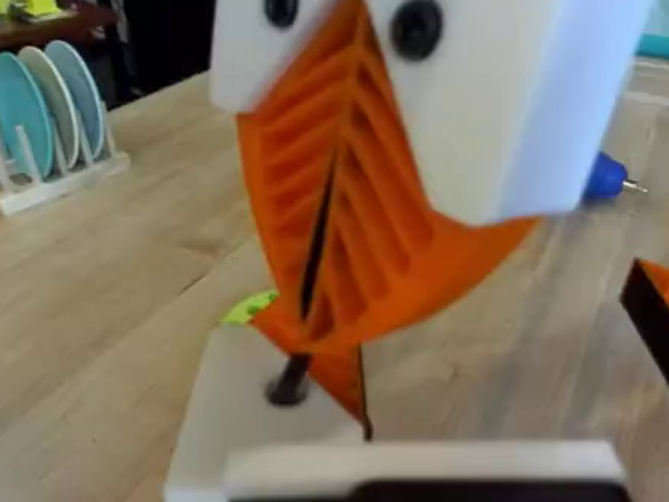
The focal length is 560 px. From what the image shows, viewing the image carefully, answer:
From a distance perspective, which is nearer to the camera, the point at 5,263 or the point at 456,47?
the point at 456,47

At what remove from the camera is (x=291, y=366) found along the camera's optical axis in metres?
0.12

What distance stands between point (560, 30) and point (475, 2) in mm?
16

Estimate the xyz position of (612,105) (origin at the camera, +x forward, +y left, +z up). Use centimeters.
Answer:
(10.2, -5.2, 2.7)

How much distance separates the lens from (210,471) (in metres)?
0.11

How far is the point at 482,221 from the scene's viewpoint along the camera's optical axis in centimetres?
9.9

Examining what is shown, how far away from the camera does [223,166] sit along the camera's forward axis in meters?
0.60

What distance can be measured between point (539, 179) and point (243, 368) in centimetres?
7.0

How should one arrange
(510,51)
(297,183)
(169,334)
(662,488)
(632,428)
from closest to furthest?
(510,51) → (297,183) → (662,488) → (632,428) → (169,334)

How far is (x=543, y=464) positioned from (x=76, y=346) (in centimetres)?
36.4

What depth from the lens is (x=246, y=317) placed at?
384 millimetres

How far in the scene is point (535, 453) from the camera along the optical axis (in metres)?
0.10

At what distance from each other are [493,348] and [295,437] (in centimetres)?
30.5

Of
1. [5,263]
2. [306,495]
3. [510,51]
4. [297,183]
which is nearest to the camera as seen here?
[510,51]

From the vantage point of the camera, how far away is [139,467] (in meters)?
0.32

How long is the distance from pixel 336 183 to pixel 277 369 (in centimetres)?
4.7

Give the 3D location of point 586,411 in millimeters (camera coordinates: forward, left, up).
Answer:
(342, -156, -100)

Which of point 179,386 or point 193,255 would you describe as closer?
point 179,386

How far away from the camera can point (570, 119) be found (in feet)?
0.32

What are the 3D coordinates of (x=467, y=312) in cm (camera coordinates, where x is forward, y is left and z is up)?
(41.4, -9.9, -4.6)

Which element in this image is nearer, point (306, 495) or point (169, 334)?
point (306, 495)

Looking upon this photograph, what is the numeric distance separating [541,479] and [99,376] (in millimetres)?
336

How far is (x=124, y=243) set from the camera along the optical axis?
1.597 ft
